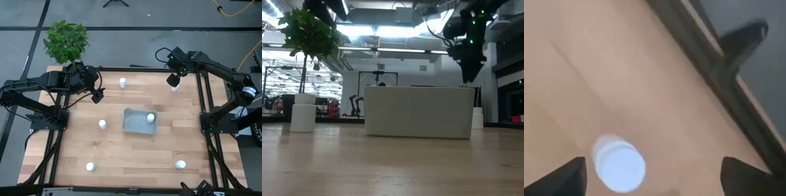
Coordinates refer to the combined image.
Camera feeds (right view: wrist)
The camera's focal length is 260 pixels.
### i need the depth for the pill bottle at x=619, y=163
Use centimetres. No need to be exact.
21 centimetres

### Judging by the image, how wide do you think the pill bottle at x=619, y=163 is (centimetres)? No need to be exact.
4 centimetres

